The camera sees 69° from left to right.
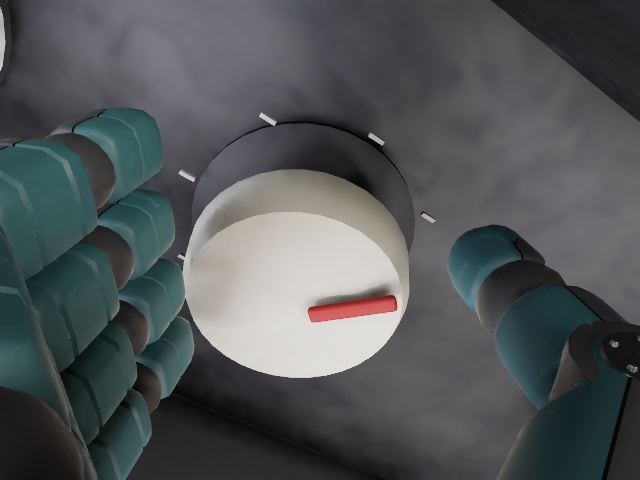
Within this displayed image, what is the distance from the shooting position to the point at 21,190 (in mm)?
98

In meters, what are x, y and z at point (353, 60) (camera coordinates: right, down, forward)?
(0.016, -0.084, 0.216)

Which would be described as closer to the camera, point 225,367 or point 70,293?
point 70,293

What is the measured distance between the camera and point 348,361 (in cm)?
22.4

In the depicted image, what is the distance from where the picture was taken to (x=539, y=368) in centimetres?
12.0

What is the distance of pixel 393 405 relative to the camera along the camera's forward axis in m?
0.351

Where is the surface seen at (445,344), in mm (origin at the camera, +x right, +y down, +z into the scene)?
(85, 71, 314)

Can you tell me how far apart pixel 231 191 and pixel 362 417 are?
0.236 metres

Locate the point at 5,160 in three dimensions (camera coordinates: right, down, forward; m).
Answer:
(-0.069, -0.017, 0.101)

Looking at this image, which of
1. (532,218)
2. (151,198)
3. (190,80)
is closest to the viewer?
(151,198)

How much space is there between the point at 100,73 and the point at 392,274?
0.168 metres

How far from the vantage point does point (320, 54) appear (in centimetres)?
21.5

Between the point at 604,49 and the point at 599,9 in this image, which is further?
the point at 604,49

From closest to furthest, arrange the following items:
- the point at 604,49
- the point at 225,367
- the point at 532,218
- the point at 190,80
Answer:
1. the point at 604,49
2. the point at 190,80
3. the point at 532,218
4. the point at 225,367

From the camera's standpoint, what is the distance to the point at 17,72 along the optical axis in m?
0.224

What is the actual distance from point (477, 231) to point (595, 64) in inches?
2.46

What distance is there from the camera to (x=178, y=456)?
0.290 meters

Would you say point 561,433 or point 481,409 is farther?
point 481,409

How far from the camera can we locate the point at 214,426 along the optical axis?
321 mm

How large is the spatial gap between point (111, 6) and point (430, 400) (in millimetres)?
317

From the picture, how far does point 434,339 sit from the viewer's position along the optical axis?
0.312 metres

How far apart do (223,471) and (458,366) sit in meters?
0.173

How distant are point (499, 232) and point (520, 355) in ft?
0.166
